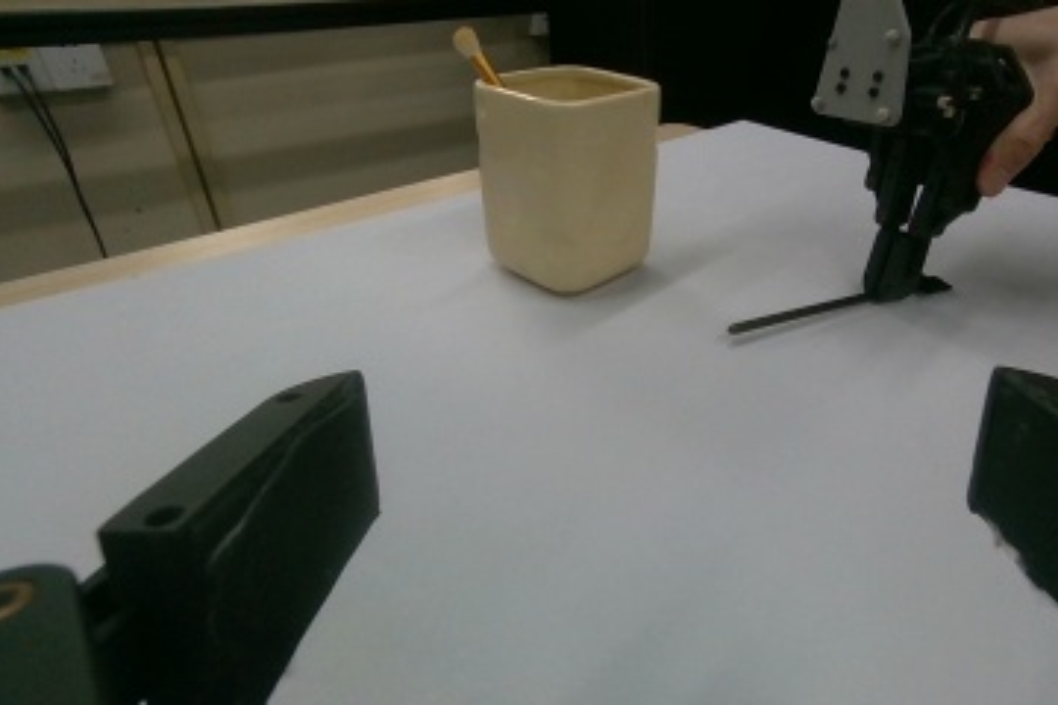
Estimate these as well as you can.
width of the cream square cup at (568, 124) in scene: 97 mm
